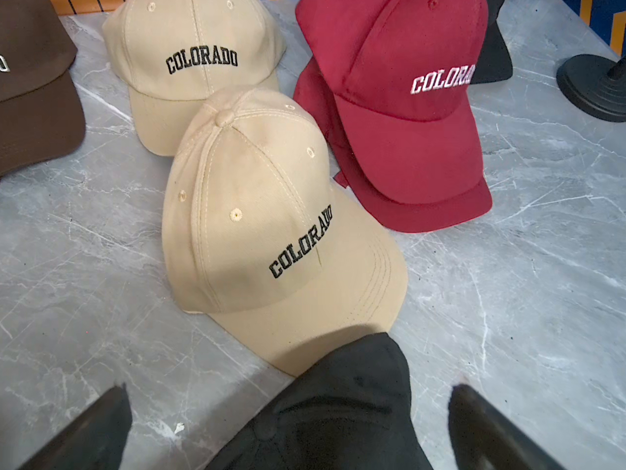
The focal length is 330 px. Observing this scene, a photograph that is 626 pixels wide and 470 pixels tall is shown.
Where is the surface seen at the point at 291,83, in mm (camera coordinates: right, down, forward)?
(-30, -188, 426)

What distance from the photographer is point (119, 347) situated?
27.4 cm

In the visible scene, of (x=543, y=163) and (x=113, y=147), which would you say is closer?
(x=113, y=147)

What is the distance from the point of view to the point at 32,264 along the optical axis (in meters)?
0.288

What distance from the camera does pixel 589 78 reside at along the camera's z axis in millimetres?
478

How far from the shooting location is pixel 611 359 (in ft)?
1.095

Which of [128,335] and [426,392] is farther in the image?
[426,392]

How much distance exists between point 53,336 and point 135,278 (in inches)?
2.91

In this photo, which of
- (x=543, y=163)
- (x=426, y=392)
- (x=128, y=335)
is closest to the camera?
(x=128, y=335)

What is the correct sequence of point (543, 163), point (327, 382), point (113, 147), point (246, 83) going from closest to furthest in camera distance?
point (327, 382) → point (113, 147) → point (246, 83) → point (543, 163)

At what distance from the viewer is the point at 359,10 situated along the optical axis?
0.296 metres

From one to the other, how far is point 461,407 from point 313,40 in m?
0.321

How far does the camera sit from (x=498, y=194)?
396 millimetres

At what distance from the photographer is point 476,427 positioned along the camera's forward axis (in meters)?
0.091

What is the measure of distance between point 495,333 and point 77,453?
342 mm

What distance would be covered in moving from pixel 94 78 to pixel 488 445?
19.31 inches

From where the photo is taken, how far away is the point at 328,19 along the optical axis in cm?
31.0

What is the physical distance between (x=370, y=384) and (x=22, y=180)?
1.237ft

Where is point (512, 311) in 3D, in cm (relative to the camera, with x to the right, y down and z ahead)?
(19.2, 6.9, 33.9)

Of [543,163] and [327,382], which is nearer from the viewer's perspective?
[327,382]

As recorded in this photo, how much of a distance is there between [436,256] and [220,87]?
293 mm

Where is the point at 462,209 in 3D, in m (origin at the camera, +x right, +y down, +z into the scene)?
(0.157, -0.027, 0.364)

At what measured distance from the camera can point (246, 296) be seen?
0.905ft
